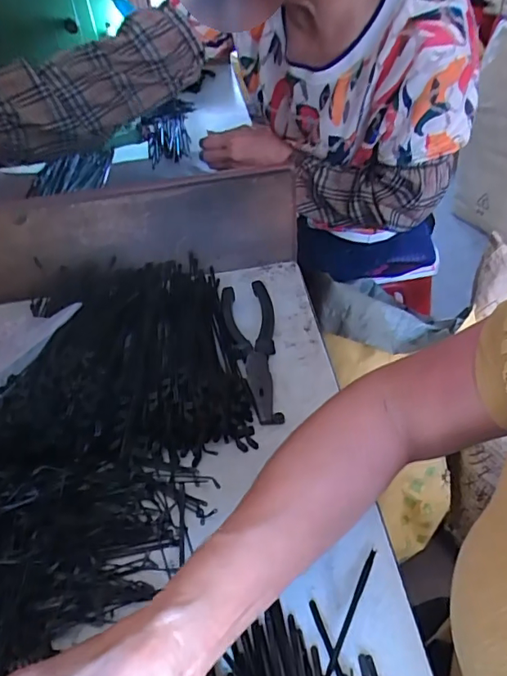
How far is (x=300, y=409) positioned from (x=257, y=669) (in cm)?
19.7

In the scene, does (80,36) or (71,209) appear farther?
(80,36)

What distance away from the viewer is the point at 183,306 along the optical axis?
54.1 centimetres

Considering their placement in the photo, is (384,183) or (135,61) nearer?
(135,61)

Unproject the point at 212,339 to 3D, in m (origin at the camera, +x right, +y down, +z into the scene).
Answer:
(-0.041, 0.001, 0.498)

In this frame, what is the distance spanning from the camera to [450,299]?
171.5 cm

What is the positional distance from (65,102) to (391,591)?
24.87 inches

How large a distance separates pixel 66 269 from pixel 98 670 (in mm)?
449

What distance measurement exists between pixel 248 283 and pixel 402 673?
393 millimetres

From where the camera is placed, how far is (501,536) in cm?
23.8

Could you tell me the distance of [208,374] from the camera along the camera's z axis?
0.456 m

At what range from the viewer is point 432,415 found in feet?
1.007

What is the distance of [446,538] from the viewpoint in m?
1.014

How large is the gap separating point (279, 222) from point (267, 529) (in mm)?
380

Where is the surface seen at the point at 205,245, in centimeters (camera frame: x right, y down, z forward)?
(-5.5, -10.7, 58.3)

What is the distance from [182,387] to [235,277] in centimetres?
20.3

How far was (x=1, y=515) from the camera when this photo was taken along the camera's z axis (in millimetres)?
353

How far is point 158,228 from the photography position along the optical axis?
0.562m

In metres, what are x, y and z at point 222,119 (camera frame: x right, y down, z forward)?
(-0.065, -0.461, 1.069)

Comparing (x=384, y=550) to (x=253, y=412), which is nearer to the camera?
(x=384, y=550)

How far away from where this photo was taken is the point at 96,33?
798mm

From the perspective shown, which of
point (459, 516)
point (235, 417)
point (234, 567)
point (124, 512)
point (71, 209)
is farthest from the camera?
point (459, 516)

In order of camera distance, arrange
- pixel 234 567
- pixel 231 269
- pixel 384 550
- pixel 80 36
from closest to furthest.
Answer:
pixel 234 567 → pixel 384 550 → pixel 231 269 → pixel 80 36
